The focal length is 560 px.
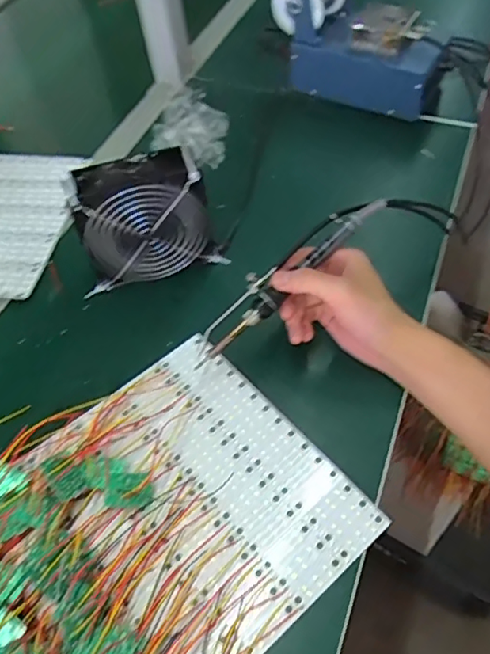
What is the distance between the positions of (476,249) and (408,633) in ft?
3.596

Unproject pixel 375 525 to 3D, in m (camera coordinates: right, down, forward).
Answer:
(0.098, 0.148, 0.411)

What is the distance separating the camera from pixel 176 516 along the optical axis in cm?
42.6

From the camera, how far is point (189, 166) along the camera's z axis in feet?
1.611

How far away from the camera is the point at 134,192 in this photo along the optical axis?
0.498m

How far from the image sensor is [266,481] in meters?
0.439

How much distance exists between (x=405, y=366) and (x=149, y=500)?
228mm

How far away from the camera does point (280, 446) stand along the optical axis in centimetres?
45.4

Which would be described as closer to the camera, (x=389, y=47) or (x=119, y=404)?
(x=119, y=404)

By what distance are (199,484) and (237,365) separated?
0.113 meters

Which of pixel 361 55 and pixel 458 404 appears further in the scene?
pixel 361 55

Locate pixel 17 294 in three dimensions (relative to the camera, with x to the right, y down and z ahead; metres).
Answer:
(-0.227, -0.033, 0.566)

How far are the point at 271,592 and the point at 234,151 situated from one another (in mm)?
487

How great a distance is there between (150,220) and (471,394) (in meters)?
0.314

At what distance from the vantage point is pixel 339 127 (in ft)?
2.318

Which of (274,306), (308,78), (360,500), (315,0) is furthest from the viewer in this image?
(308,78)

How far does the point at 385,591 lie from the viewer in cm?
90.2

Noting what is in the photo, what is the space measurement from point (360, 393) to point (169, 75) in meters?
0.543

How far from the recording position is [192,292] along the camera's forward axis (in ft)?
1.900

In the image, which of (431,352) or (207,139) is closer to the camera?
(431,352)

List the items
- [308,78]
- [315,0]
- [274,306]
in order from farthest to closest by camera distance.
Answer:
[308,78]
[315,0]
[274,306]

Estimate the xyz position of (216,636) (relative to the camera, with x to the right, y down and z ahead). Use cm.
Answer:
(-1.9, 21.1, 37.7)

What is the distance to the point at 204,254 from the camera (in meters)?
0.567
